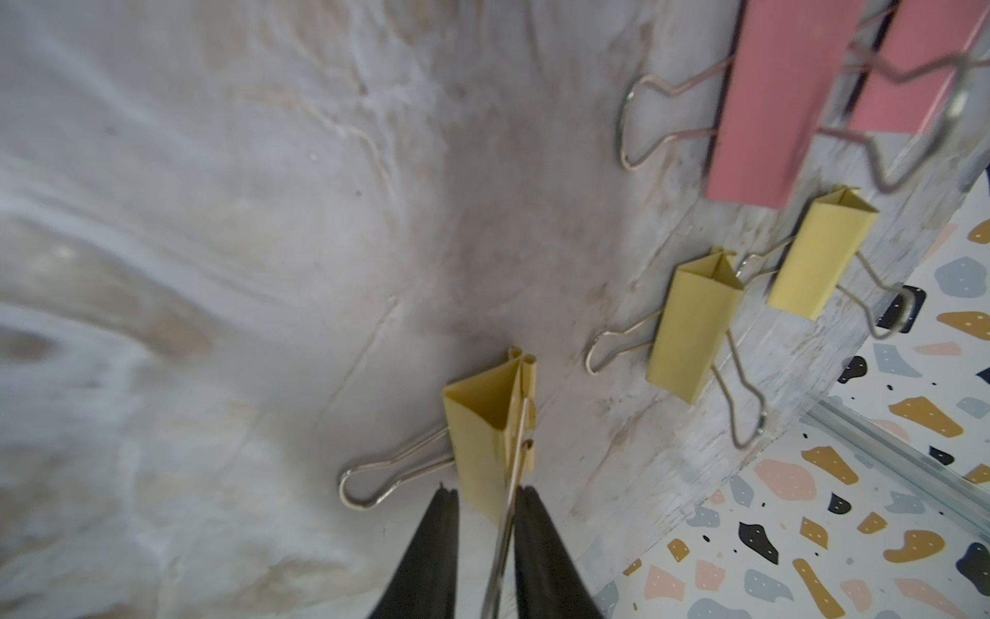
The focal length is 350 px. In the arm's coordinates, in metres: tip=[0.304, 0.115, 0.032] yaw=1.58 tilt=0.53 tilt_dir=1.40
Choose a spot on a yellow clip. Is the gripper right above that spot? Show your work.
Yellow clip: at (482, 434)
Going straight down, the gripper lands at: (468, 464)
Error right in the image ≈ 0.002 m
Error up in the image ≈ 0.018 m
Image right, in the arm's axes = (cos(yaw), sin(yaw)) = (cos(1.58), sin(1.58)) = (-0.009, 1.000)
Image up, in the arm's axes = (-sin(yaw), cos(yaw)) = (-1.000, -0.009)
Move = error right × image right + error up × image up = 0.002 × (-0.009, 1.000) + 0.018 × (-1.000, -0.009) = (-0.018, 0.002) m
New position = tip + move = (0.304, 0.115) + (-0.018, 0.002) = (0.286, 0.117) m
Distance to move = √((-0.018)² + 0.002²) = 0.018 m
Lined up (within 0.02 m)? 0.018 < 0.02, so yes
